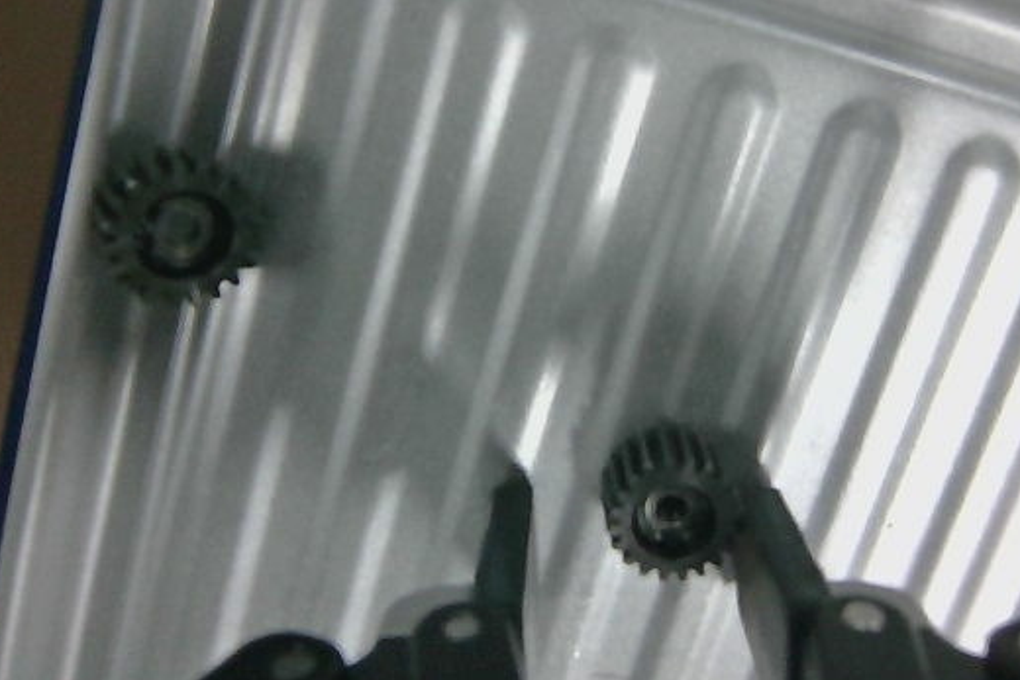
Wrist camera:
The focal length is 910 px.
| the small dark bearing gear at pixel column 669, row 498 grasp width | 2.0 centimeters |
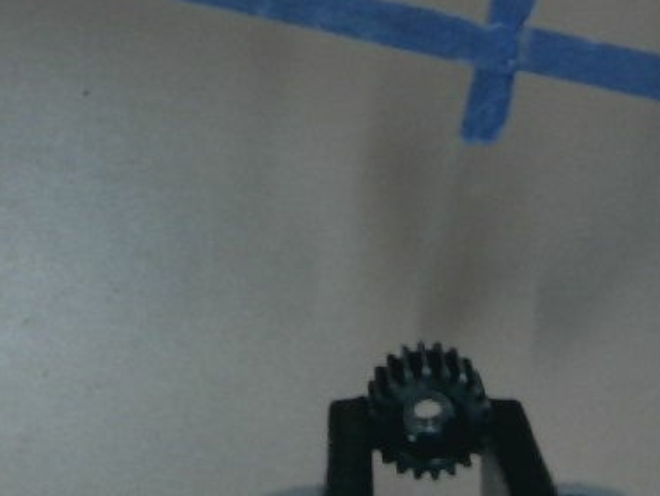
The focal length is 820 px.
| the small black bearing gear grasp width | 2.1 centimeters |
